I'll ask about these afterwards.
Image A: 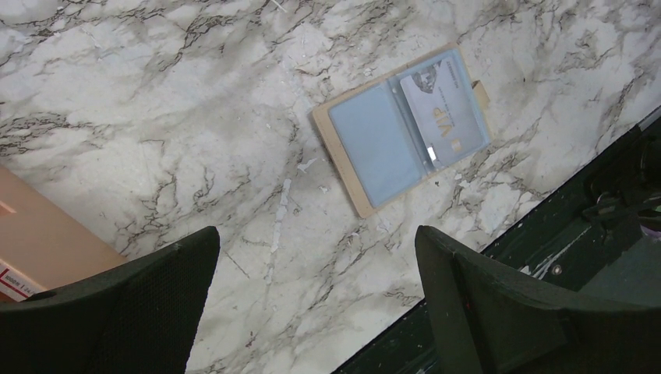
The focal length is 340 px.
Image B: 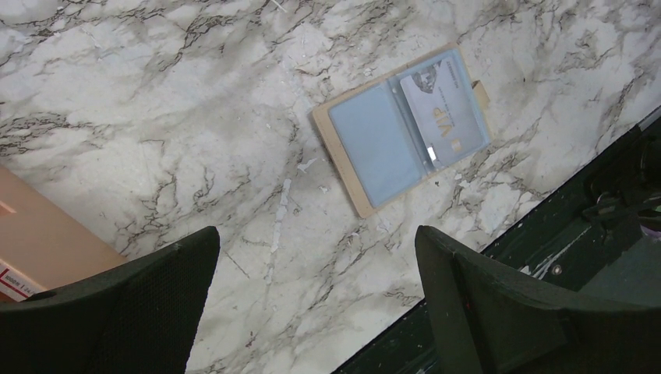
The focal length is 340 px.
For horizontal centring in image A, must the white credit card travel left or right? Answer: Left
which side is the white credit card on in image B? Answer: Right
